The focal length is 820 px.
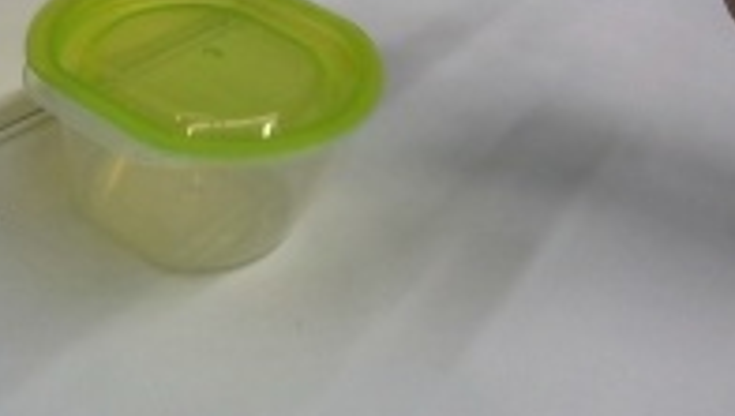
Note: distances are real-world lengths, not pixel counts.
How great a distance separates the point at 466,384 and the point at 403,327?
26mm

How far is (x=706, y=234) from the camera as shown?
34.1 centimetres

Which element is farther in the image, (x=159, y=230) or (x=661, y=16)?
(x=661, y=16)

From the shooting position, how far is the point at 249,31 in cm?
26.7

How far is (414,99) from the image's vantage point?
0.37 meters

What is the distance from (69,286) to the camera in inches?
9.50

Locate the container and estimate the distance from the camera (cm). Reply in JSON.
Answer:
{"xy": [204, 110], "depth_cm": 22.6}

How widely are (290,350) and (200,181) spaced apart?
2.27 inches

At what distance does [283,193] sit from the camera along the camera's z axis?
24.8 centimetres

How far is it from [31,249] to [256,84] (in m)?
0.09

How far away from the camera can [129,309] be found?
0.789 ft

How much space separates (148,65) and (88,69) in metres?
0.02

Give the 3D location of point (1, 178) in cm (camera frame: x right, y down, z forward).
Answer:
(-12.5, -1.0, 26.9)

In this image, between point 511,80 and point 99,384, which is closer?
point 99,384

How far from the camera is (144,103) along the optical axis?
223mm

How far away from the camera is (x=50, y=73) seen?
0.21 meters

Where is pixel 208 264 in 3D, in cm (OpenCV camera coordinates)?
(-5.1, 1.8, 25.7)
